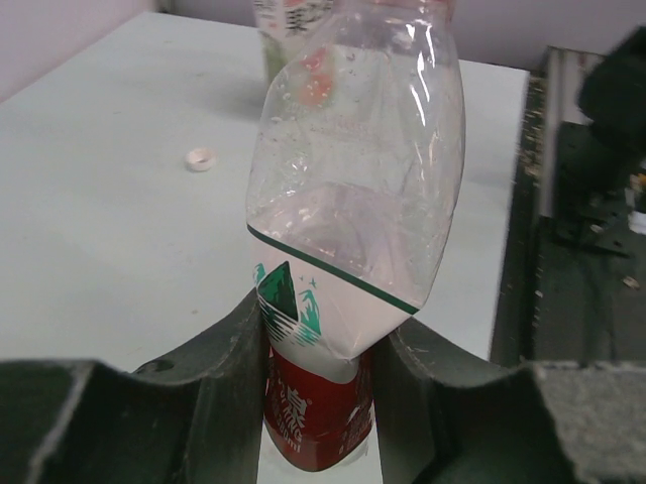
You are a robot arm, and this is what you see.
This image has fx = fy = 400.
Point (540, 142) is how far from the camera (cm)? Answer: 49.4 cm
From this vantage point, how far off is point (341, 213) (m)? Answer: 0.102 m
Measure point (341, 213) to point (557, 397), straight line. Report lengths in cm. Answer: 7.4 cm
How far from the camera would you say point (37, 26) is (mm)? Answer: 590 mm
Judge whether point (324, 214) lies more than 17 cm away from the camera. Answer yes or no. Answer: no
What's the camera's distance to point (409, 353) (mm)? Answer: 83 mm
